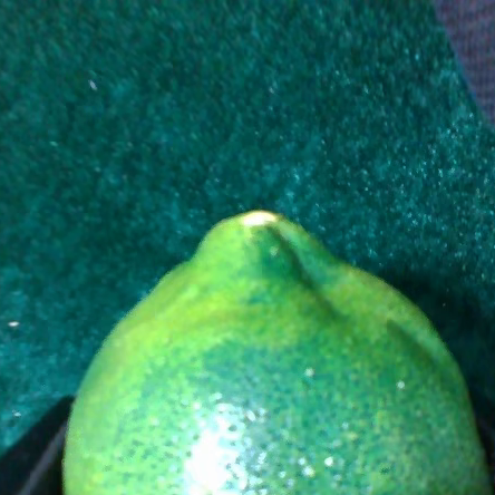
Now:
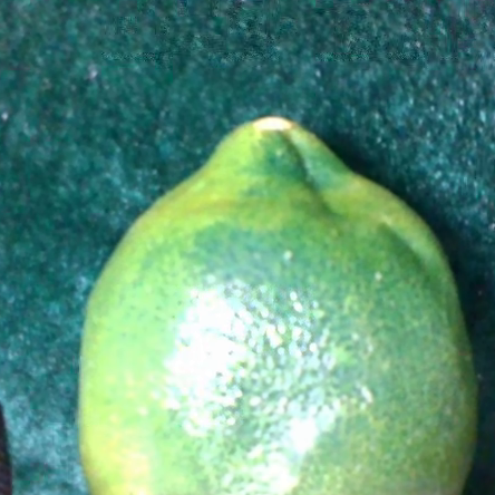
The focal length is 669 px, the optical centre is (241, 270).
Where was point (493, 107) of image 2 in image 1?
[448, 167]
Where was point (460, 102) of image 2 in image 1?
[424, 163]
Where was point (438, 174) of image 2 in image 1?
[410, 214]
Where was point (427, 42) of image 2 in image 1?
[399, 122]
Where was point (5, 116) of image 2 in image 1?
[96, 169]
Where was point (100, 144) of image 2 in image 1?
[164, 190]
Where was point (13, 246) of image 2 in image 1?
[93, 267]
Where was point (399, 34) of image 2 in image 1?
[380, 116]
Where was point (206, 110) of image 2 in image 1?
[242, 167]
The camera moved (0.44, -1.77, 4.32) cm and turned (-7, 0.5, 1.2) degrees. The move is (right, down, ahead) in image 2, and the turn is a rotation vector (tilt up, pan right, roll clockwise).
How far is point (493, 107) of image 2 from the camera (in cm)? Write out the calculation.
In image 1: (448, 167)
Lens distortion: small
With the camera's turn undone = (448, 167) rotated by (7, -0.5, -1.2) degrees = (444, 77)
Parallax in x = 444 - 493 = -49 px
Pixels from centre = 444 - 241 = 203 px
Depth = (focal length * move right - pixels from centre * move ahead) / parallax = (669 * 0.44 - 203 * 4.32) / (-49) = (294.36 - 876.96) / (-49) = -582.6 / (-49) = 11.9 cm
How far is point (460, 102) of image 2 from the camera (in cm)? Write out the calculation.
In image 1: (424, 163)
Lens distortion: small
With the camera's turn undone = (424, 163) rotated by (7, -0.5, -1.2) degrees = (420, 74)
Parallax in x = 420 - 460 = -40 px
Pixels from centre = 420 - 241 = 179 px
Depth = (focal length * move right - pixels from centre * move ahead) / parallax = (669 * 0.44 - 179 * 4.32) / (-40) = (294.36 - 773.28) / (-40) = -478.92 / (-40) = 12.0 cm
